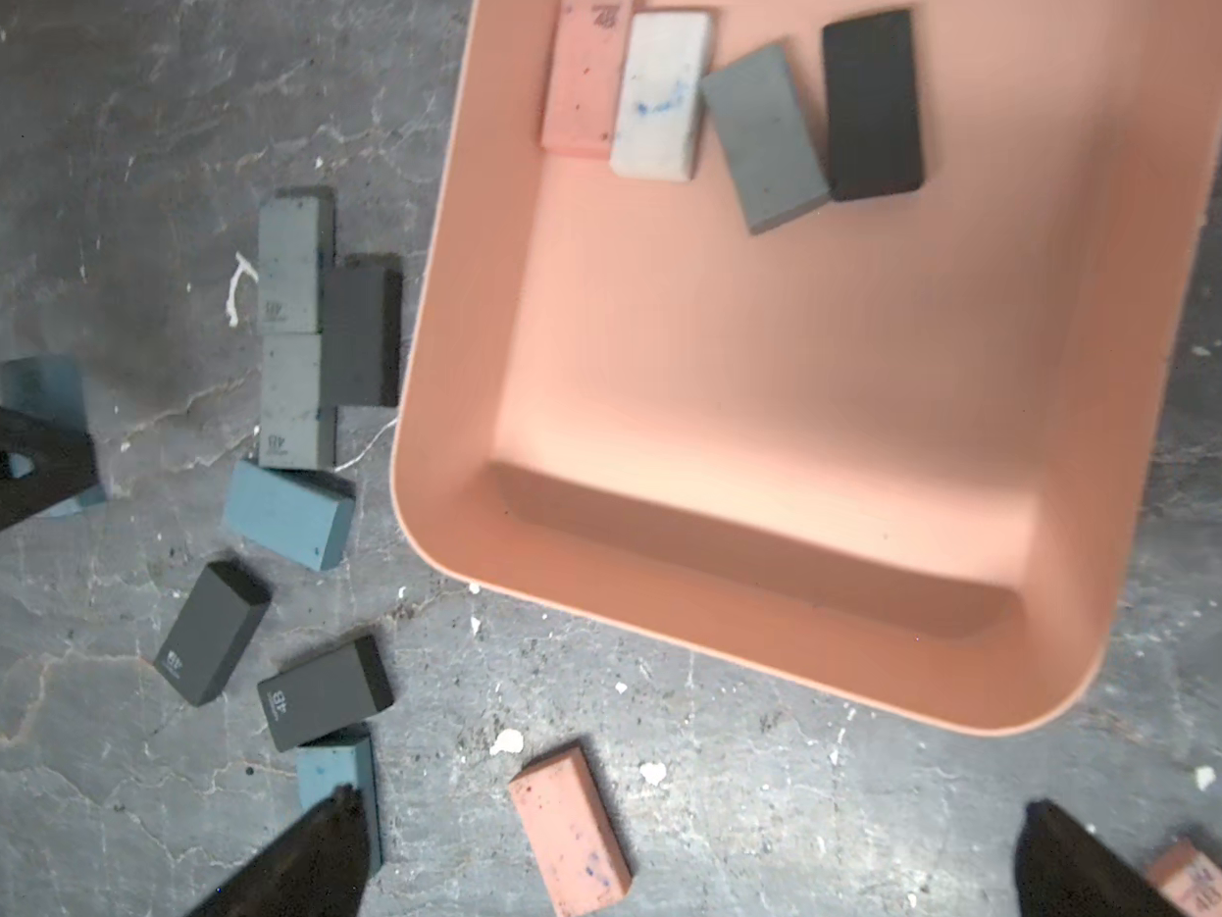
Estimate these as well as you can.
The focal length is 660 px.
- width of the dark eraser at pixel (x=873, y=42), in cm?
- Around 2.4 cm.
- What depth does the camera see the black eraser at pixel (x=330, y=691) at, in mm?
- Around 230 mm.
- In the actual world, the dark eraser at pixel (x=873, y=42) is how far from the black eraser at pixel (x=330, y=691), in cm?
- Around 26.0 cm.
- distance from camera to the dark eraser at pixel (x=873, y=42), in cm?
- Around 18.5 cm.
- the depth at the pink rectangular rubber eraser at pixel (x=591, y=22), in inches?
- Around 8.1 in.
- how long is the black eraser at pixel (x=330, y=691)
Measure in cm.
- Around 4.6 cm.
